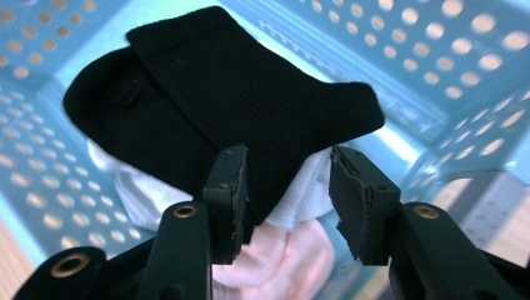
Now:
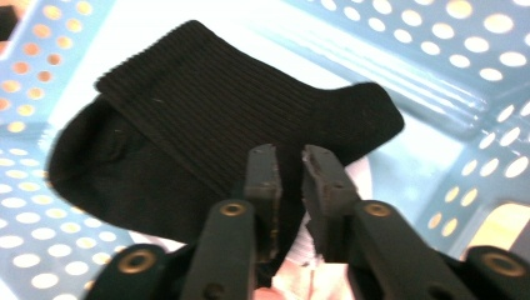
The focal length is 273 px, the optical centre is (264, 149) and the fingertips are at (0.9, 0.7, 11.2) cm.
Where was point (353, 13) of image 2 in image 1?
[352, 27]
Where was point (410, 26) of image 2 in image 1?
[397, 44]
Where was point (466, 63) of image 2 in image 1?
[436, 80]
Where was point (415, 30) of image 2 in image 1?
[400, 47]
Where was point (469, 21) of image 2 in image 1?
[441, 42]
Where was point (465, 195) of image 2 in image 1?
[424, 181]
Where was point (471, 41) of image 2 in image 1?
[442, 61]
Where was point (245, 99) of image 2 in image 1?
[255, 76]
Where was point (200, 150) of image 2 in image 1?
[210, 110]
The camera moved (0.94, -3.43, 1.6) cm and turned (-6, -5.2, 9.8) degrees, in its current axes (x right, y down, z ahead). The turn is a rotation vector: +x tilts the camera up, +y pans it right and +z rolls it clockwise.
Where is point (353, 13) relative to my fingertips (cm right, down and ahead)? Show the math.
In image 1: (352, 27)
Lens distortion: small
Corrected for the turn = (352, 27) rotated by (6, 5.2, -9.8) degrees = (359, -31)
Parallax in y = -31 - 13 = -44 px
Pixels from centre = -31 - 149 = -180 px
Depth = (focal length * move down - pixels from centre * move ahead) / parallax = (273 * (-3.43) - (-180) * 1.6) / (-44) = (-936.39 - (-288)) / (-44) = -648.39 / (-44) = 14.7 cm
Right of the camera = (x - centre x) * depth / focal length = (353 - 264) * 14.7 / 273 = 4.8 cm
Down from the camera = (y - centre y) * depth / focal length = (13 - 149) * 14.7 / 273 = -7.3 cm
Offset = (right, down, depth) - fingertips = (4.8, -7.3, 14.7) - (0.9, 0.7, 11.2) = (3.9, -8.0, 3.5) cm
Between the fingers? no
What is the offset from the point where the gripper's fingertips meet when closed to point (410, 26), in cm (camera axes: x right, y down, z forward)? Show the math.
In image 1: (397, 44)
Lens distortion: small
Corrected for the turn = (397, 44) rotated by (6, 5.2, -9.8) degrees = (412, -23)
Parallax in y = -23 - 26 = -49 px
Pixels from centre = -23 - 149 = -172 px
Depth = (focal length * move down - pixels from centre * move ahead) / parallax = (273 * (-3.43) - (-172) * 1.6) / (-49) = (-936.39 - (-275.2)) / (-49) = -661.19 / (-49) = 13.5 cm
Right of the camera = (x - centre x) * depth / focal length = (410 - 264) * 13.5 / 273 = 7.2 cm
Down from the camera = (y - centre y) * depth / focal length = (26 - 149) * 13.5 / 273 = -6.1 cm
Offset = (right, down, depth) - fingertips = (7.2, -6.1, 13.5) - (0.9, 0.7, 11.2) = (6.3, -6.8, 2.3) cm
Between the fingers? no
